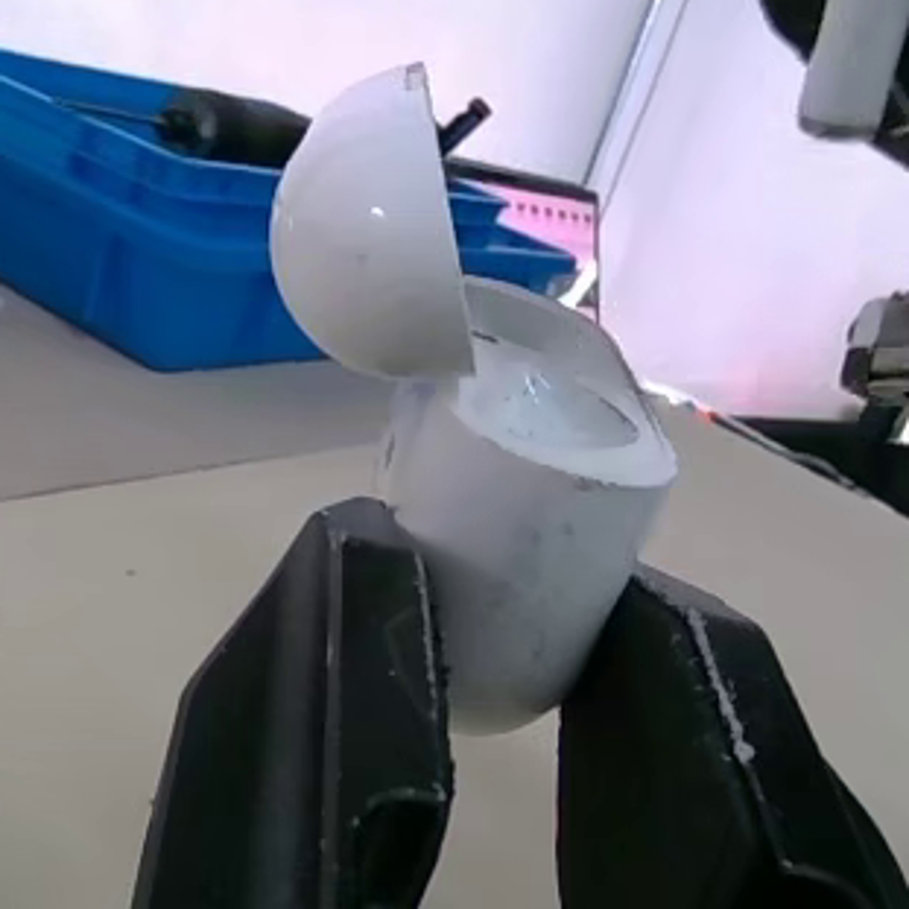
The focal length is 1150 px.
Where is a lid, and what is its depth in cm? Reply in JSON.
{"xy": [366, 258], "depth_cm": 7.8}
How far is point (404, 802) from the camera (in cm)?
6.2
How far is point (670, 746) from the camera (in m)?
0.07
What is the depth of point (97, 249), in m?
0.46
